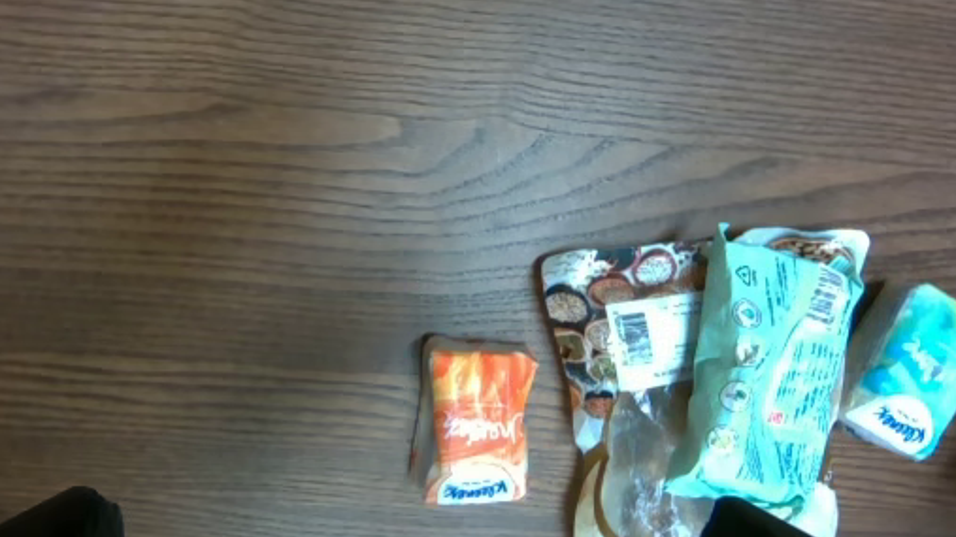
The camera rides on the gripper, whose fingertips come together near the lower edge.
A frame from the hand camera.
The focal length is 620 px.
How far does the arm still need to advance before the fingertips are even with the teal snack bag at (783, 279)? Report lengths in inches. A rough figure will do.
Roughly 7 inches ahead of the tips.
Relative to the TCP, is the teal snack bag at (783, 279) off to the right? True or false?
True
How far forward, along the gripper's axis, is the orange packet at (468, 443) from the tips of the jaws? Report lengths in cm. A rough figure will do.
Looks like 15 centimeters.
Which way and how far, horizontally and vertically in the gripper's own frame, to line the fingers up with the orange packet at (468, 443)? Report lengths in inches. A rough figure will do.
Go 1 inch right and 4 inches down.
